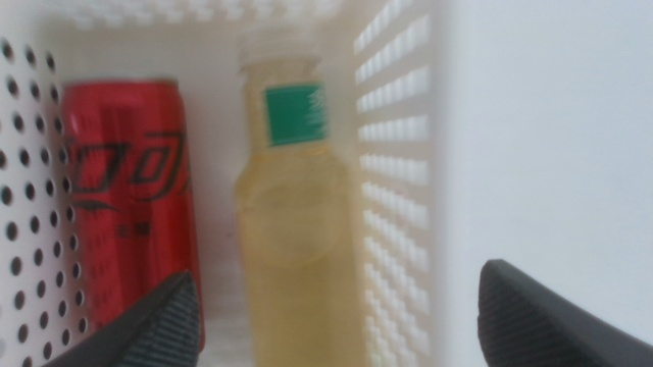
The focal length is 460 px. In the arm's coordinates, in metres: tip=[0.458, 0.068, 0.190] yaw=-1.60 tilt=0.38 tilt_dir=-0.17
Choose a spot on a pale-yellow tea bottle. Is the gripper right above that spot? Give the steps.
Pale-yellow tea bottle: at (296, 224)
Spot straight below the gripper: (328, 247)
Error right in the image ≈ -0.014 m
Error up in the image ≈ 0.012 m
Image right, in the arm's axes = (cos(yaw), sin(yaw)) = (cos(-1.60), sin(-1.60)) = (-0.029, -1.000)
Image up, in the arm's axes = (-sin(yaw), cos(yaw)) = (1.000, -0.029)
Move = error right × image right + error up × image up = -0.014 × (-0.029, -1.000) + 0.012 × (1.000, -0.029) = (0.012, 0.014) m
Goal = tip + move = (0.458, 0.068) + (0.012, 0.014) = (0.470, 0.082) m
Length of the move = √(0.012² + 0.014²) = 0.018 m
Lined up (within 0.02 m)? 0.018 < 0.02, so yes
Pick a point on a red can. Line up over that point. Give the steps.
Red can: at (129, 194)
Spot straight below the gripper: (328, 247)
Error right in the image ≈ -0.086 m
Error up in the image ≈ 0.029 m
Image right, in the arm's axes = (cos(yaw), sin(yaw)) = (cos(-1.60), sin(-1.60)) = (-0.029, -1.000)
Image up, in the arm's axes = (-sin(yaw), cos(yaw)) = (1.000, -0.029)
Move = error right × image right + error up × image up = -0.086 × (-0.029, -1.000) + 0.029 × (1.000, -0.029) = (0.031, 0.085) m
Goal = tip + move = (0.458, 0.068) + (0.031, 0.085) = (0.489, 0.153) m
Length of the move = √(0.031² + 0.085²) = 0.090 m
Lined up already (within 0.02 m)? 0.090 ≥ 0.02, so no
